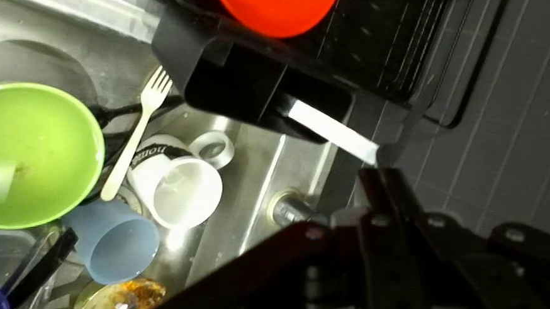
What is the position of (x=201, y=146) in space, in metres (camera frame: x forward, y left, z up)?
(0.620, 0.098, 0.010)

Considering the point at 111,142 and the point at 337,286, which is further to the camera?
the point at 111,142

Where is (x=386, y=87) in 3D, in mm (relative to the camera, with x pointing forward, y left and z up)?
(572, -140, 85)

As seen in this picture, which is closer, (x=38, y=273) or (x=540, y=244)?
(x=540, y=244)

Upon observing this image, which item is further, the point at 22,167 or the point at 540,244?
the point at 22,167

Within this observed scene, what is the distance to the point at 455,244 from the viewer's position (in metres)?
0.113

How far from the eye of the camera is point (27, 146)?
0.496 meters

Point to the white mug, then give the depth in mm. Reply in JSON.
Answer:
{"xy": [173, 182], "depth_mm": 567}

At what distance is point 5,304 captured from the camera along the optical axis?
0.460m

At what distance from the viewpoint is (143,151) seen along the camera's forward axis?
583 millimetres

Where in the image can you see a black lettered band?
(148, 151)

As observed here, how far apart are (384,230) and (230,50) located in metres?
0.300

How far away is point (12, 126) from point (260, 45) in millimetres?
300

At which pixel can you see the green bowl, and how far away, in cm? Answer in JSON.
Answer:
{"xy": [16, 156], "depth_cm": 49.3}

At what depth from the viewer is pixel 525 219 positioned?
1.585ft

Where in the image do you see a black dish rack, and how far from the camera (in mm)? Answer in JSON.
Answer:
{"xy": [381, 29], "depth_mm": 538}

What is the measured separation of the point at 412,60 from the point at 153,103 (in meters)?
0.335

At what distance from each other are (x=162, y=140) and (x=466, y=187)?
0.379 m

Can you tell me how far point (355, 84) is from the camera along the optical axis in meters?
0.539

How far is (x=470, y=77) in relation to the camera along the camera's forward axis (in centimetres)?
55.8

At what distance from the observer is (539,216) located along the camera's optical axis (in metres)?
0.474
